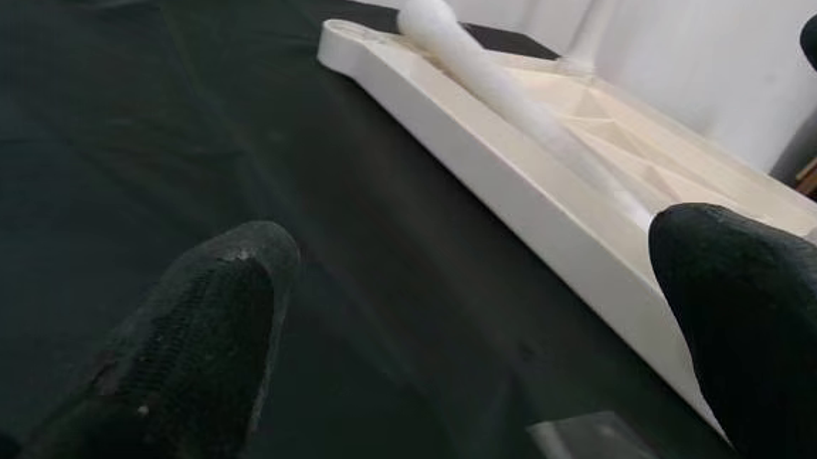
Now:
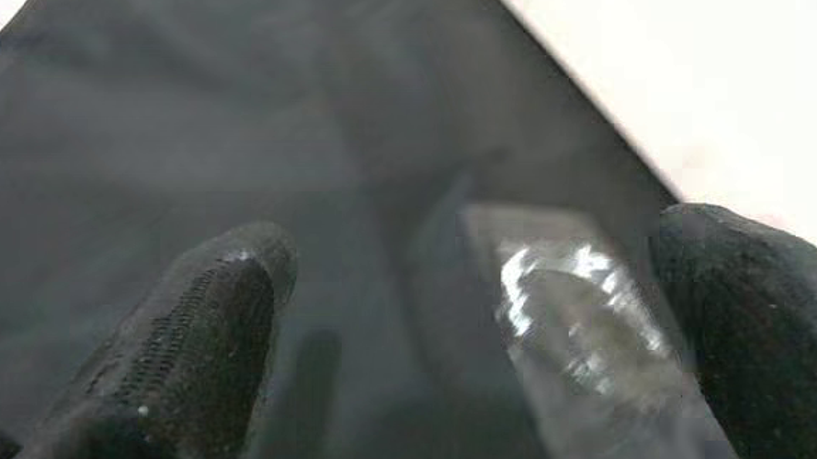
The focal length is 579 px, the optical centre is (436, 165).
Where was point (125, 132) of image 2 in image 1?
[5, 274]
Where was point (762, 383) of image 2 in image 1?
on the gripper
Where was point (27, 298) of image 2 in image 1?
out of view
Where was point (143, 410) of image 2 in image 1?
on the gripper
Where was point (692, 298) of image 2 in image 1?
on the gripper
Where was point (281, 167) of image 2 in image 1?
hidden
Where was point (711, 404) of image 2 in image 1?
on the gripper
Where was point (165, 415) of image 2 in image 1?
on the gripper
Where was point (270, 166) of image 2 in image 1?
hidden
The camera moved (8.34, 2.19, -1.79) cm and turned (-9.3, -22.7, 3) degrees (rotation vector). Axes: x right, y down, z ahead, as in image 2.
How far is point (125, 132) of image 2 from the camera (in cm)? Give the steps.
Match in image 1: (5, 274)
Lens distortion: small
Corrected for the turn = (5, 274) rotated by (9.3, 22.7, -3) degrees = (299, 180)
Disparity in x = 299 - 125 = 174 px
Pixels from centre = 299 - 436 = -137 px
Depth = (focal length * move right - pixels from centre * move ahead) / disparity = (579 * 8.34 - (-137) * (-1.79)) / 174 = (4828.86 - 245.23) / 174 = 4583.63 / 174 = 26.3 cm
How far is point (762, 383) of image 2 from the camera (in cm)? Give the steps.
Match in image 1: it moves with the camera, so can't triangulate
Estimated depth: about 7.0 cm
